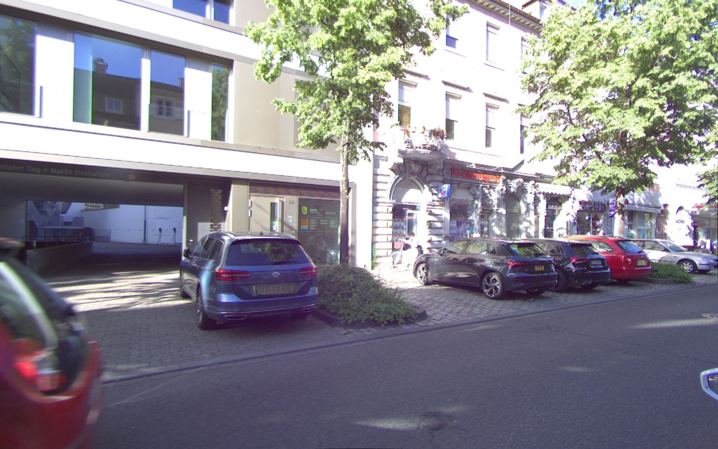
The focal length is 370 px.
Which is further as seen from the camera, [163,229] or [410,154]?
[163,229]

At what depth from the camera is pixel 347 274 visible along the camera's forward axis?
7.01 m

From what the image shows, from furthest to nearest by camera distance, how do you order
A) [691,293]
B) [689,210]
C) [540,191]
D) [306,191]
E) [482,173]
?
[689,210], [540,191], [482,173], [306,191], [691,293]

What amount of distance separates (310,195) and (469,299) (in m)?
6.73

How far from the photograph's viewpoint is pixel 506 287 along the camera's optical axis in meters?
8.60

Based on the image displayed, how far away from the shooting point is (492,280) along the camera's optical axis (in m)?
8.78

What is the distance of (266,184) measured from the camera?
12198 mm

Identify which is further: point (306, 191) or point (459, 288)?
point (306, 191)

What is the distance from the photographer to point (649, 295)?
928 centimetres

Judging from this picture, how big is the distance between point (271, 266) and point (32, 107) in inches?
341

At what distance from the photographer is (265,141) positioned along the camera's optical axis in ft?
39.2

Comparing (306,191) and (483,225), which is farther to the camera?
(483,225)

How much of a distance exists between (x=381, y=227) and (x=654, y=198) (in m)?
23.8

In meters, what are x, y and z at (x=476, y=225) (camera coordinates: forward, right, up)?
(17.50, 5.44, 0.10)

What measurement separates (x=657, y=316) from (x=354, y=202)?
9309 millimetres

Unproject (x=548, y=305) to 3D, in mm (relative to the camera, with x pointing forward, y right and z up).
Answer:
(7885, 3986, -1611)

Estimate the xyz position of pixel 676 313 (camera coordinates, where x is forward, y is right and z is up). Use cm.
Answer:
(706, 604, -159)

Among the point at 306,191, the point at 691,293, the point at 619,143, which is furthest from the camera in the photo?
the point at 619,143

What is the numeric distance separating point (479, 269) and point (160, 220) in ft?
103

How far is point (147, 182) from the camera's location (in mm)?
13311

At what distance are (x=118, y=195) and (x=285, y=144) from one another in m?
11.5

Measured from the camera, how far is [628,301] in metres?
8.47

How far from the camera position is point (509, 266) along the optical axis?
8454mm
